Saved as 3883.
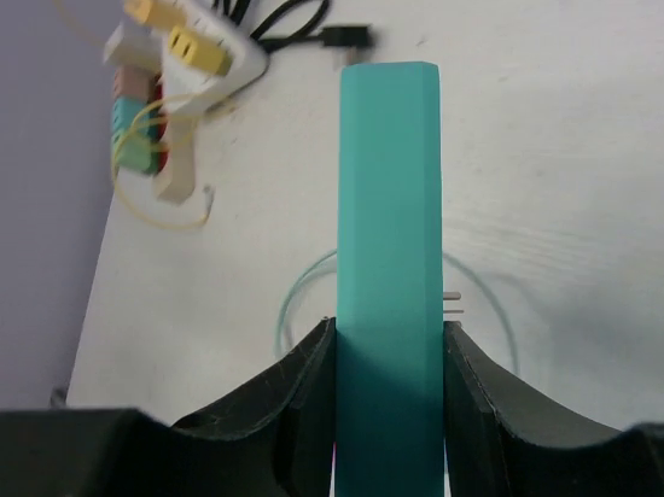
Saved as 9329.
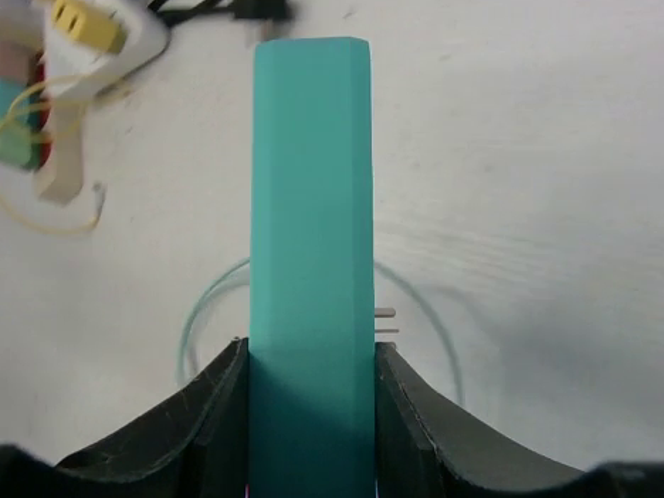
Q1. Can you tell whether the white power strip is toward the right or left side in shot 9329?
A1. left

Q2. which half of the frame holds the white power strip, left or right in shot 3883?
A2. left

